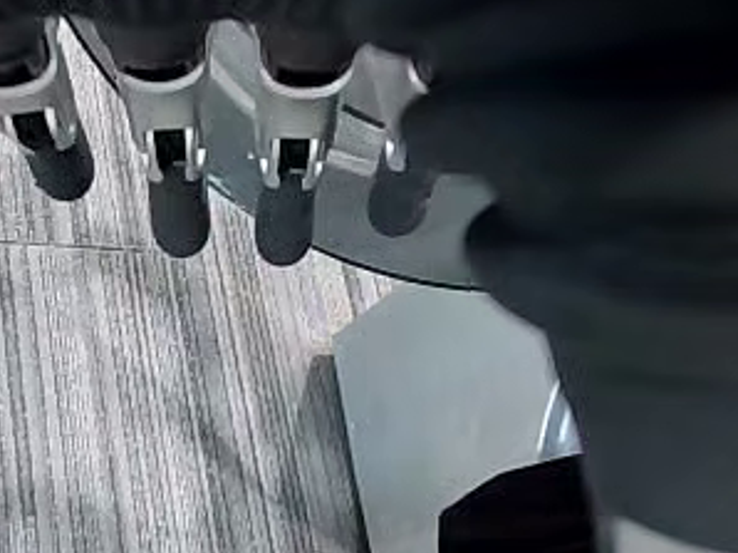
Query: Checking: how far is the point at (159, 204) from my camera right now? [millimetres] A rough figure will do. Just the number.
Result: 170
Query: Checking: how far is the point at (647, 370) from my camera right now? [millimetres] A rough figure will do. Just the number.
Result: 70
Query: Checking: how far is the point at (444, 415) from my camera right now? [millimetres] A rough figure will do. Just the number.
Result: 559
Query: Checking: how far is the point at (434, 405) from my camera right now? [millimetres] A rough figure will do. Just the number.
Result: 567
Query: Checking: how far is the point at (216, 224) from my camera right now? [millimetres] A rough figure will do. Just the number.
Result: 667
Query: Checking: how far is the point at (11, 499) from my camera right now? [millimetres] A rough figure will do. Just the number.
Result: 477
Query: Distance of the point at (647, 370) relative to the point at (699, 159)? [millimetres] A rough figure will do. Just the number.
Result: 19
